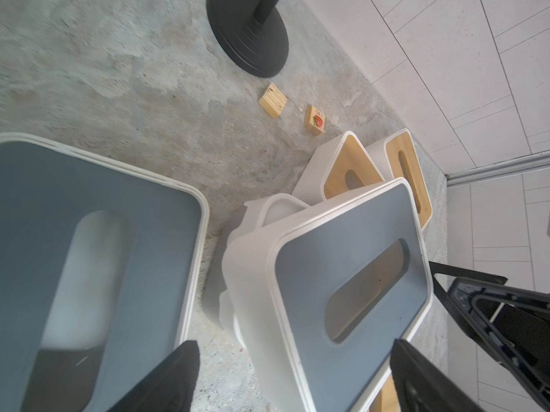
In the direction the gripper is pointing, would moving 60cm leave the fingertips short of the plain wooden block @ (273, 100)? No.
Holding the plain wooden block @ (273, 100) in place, does the gripper have to shift left to align with it horizontally? Yes.
How should the gripper move sideways to get away from the round black stand @ (248, 27): to the left or to the right? right
Assuming the plain wooden block @ (273, 100) stays put, should the round black stand @ (248, 27) be carried down or up in the picture to reach it? down
